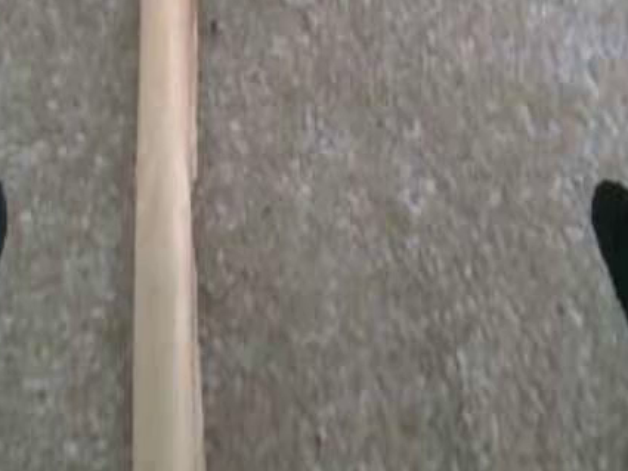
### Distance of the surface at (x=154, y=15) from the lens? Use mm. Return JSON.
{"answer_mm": 186}

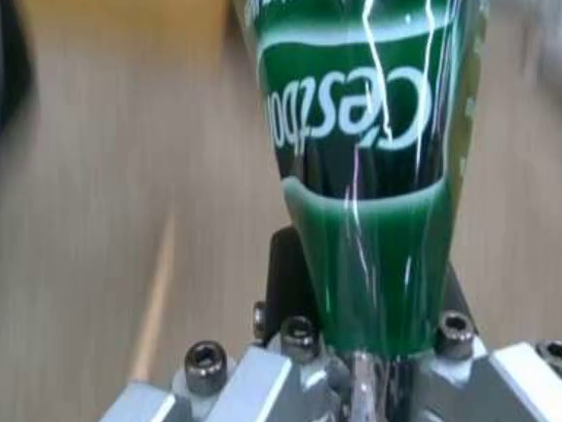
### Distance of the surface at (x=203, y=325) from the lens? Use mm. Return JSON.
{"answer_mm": 496}

